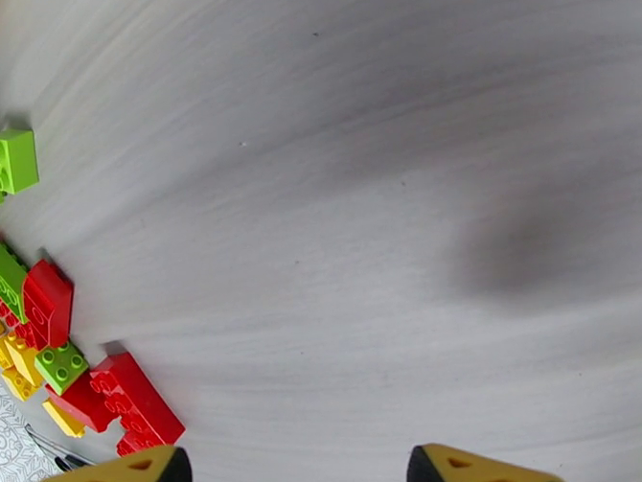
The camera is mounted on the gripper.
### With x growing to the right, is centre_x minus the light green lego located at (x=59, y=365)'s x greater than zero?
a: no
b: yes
b

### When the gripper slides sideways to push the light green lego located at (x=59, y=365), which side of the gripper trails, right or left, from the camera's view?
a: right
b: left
a

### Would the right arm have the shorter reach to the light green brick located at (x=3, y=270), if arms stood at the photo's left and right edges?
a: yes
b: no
b

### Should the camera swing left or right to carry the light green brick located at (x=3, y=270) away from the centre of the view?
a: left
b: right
b

